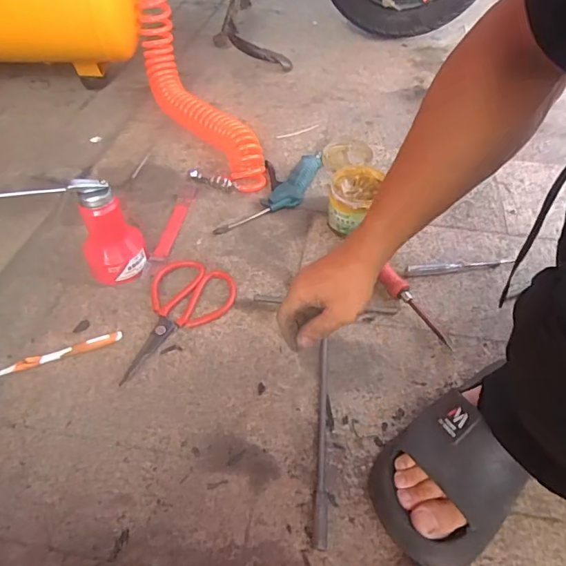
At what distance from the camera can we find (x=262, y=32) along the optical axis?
3.601 ft

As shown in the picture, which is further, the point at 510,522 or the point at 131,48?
the point at 131,48

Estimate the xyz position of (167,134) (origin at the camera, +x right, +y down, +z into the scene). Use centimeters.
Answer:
(-21.1, -27.1, 86.2)

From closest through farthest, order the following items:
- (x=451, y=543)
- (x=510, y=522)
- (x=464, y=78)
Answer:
(x=464, y=78) < (x=451, y=543) < (x=510, y=522)

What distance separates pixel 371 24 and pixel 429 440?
99.5 cm

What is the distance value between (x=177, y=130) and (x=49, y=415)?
55.5cm

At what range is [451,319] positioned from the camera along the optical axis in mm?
599

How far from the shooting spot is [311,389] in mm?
531

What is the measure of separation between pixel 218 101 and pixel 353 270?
25.26 inches

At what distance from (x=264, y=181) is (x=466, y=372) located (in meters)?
0.41

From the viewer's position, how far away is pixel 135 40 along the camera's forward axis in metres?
0.84

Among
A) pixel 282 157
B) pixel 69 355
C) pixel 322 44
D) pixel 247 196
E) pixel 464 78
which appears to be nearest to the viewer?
pixel 464 78

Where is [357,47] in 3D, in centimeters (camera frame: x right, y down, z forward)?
(17.4, -55.2, 111.0)

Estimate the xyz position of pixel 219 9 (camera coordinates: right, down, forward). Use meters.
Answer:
(-0.165, -0.708, 1.222)

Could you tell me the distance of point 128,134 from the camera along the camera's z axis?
2.809 feet

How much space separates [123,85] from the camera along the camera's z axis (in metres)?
0.94

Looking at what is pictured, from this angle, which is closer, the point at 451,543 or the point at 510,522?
the point at 451,543

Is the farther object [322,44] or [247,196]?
[322,44]

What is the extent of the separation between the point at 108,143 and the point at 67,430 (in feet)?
1.73

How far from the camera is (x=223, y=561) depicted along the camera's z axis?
421 millimetres

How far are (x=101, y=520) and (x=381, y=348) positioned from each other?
1.134 ft

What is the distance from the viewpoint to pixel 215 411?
0.51 meters

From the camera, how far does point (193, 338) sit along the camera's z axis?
57.4 centimetres
